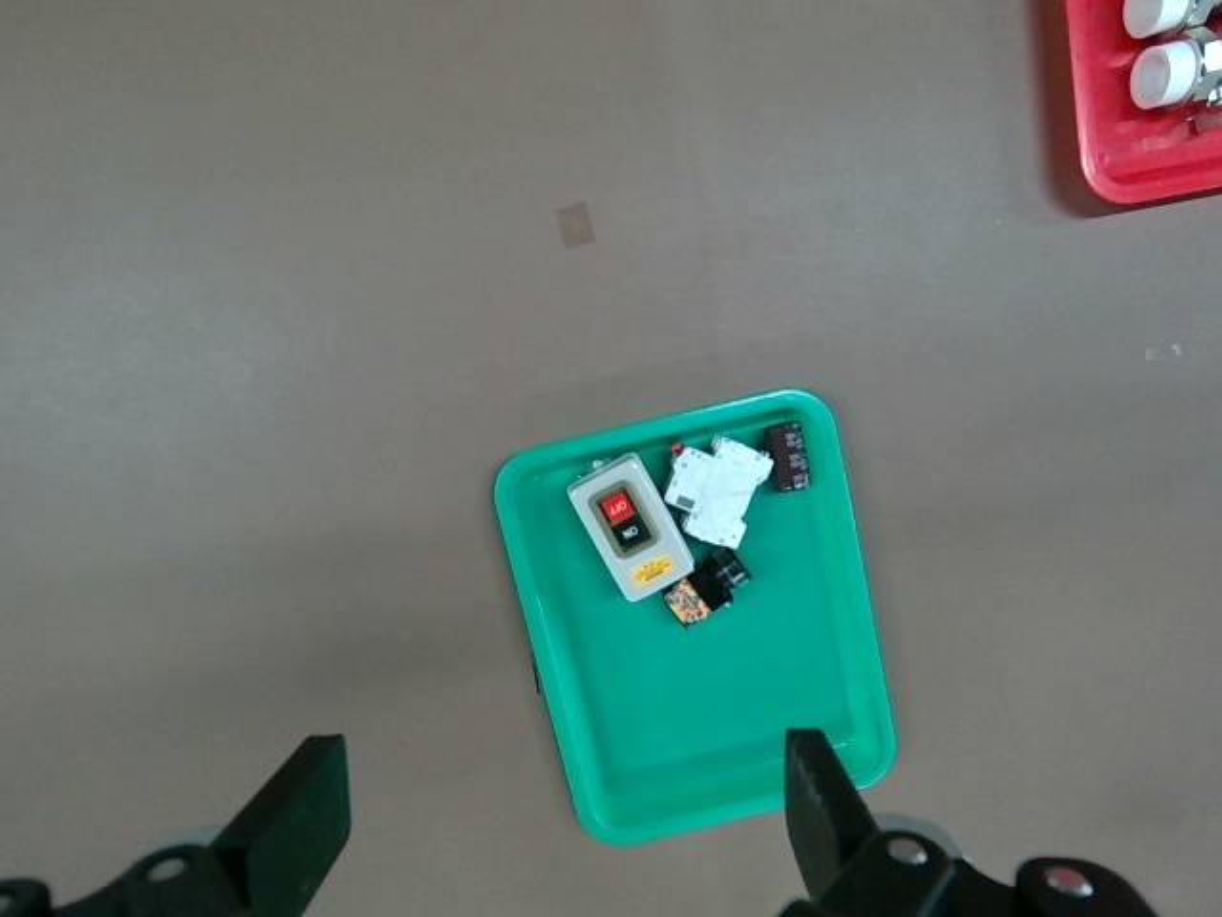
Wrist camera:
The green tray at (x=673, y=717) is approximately 257 mm in width.
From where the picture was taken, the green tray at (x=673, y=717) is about 605 mm away.
